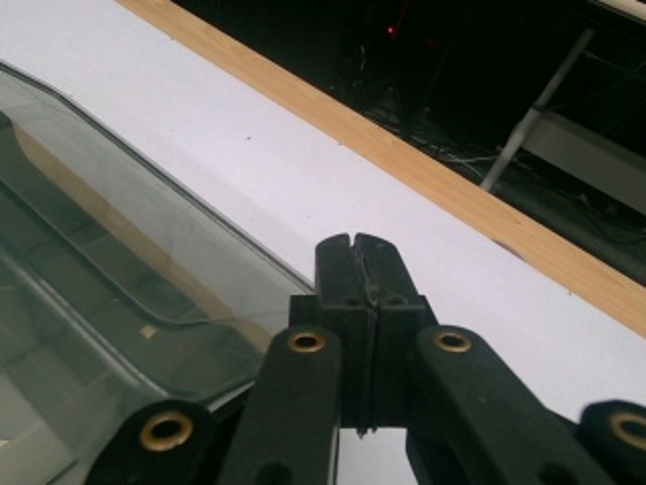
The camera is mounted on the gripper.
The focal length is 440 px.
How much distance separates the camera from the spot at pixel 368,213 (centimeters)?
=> 30.3 centimeters
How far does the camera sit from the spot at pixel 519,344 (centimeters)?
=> 25.6 centimeters
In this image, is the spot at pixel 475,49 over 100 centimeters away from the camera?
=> Yes
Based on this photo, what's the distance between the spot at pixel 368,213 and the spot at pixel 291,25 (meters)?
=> 1.265 meters
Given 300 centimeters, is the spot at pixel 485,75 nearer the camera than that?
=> Yes
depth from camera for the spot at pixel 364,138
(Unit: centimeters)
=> 41.6 centimeters
